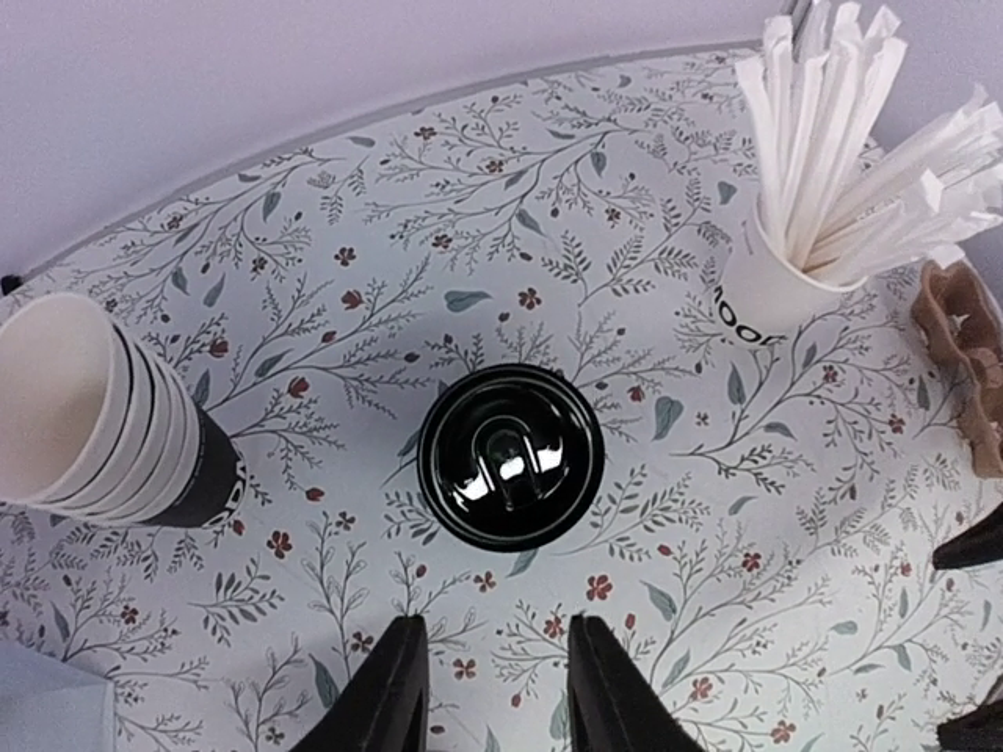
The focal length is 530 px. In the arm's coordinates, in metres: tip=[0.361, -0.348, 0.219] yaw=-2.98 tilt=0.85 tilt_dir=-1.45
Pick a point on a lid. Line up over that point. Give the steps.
Lid: pixel (510, 445)
Where the gripper would land: (482, 604)
Error right in the image: about 0.012 m
Error up in the image: about 0.079 m
Image right, in the arm's axes = (cos(yaw), sin(yaw)) = (cos(-2.98), sin(-2.98)) = (-0.987, -0.161)
Image up, in the arm's axes = (-sin(yaw), cos(yaw)) = (0.161, -0.987)
Move = error right * image right + error up * image up = 0.012 * (-0.987, -0.161) + 0.079 * (0.161, -0.987) = (0.001, -0.080) m
Target = tip + move = (0.361, -0.348) + (0.001, -0.080) = (0.362, -0.428) m
Distance to move = sqrt(0.001^2 + (-0.080)^2) = 0.080 m
Already lined up (within 0.02 m)? 0.080 >= 0.02, so no
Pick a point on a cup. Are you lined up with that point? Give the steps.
Cup: pixel (764, 298)
Where the gripper would land: (482, 604)
Error right in the image: about 0.173 m
Error up in the image: about 0.172 m
Image right, in the arm's axes = (cos(yaw), sin(yaw)) = (cos(-2.98), sin(-2.98)) = (-0.987, -0.161)
Image up, in the arm's axes = (-sin(yaw), cos(yaw)) = (0.161, -0.987)
Move = error right * image right + error up * image up = 0.173 * (-0.987, -0.161) + 0.172 * (0.161, -0.987) = (-0.143, -0.198) m
Target = tip + move = (0.361, -0.348) + (-0.143, -0.198) = (0.218, -0.546) m
Distance to move = sqrt((-0.143)^2 + (-0.198)^2) = 0.244 m
Lined up (within 0.02 m)? 0.244 >= 0.02, so no
